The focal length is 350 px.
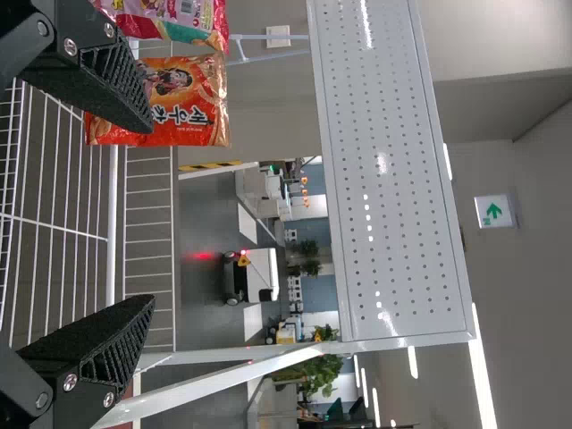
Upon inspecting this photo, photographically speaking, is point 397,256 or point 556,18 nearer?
point 397,256

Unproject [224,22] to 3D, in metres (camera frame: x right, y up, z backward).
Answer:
(-0.114, 0.332, -0.610)

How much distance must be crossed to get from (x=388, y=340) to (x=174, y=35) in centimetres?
57.9

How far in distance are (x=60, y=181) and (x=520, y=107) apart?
2.229 metres

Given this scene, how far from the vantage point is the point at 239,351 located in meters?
0.505

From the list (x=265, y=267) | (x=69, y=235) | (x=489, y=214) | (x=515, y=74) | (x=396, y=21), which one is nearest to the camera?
(x=69, y=235)

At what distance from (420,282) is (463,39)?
1.620 meters

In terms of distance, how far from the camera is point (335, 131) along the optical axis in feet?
1.850

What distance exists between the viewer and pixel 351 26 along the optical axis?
604mm

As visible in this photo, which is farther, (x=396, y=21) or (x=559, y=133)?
(x=559, y=133)

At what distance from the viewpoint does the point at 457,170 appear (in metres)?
2.415

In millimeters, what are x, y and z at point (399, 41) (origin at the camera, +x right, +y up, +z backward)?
(186, 292, -596)

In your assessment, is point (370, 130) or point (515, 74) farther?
point (515, 74)

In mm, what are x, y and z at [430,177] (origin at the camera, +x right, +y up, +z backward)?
(217, 54, -543)

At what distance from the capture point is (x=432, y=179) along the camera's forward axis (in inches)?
21.37

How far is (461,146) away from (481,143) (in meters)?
0.130

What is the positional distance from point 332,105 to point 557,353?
2.366 m

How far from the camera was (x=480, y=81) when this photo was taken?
166.4 centimetres

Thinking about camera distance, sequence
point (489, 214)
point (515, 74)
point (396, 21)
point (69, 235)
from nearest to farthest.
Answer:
point (69, 235) → point (396, 21) → point (515, 74) → point (489, 214)

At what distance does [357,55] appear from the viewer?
0.592m

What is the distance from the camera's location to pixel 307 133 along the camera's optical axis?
2013 mm

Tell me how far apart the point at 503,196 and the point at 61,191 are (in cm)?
261.3

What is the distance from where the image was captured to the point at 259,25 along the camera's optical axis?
5.802ft
